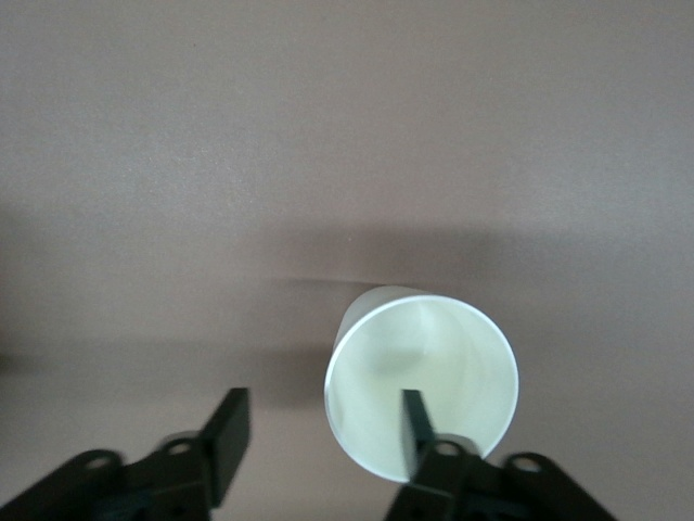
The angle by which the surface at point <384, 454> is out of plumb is 2 deg.
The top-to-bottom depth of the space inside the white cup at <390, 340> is 8 centimeters.
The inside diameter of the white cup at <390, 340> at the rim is 7 centimeters.
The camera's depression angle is 82 deg.
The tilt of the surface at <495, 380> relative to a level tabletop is 86 deg.
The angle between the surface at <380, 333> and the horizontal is 1 deg.
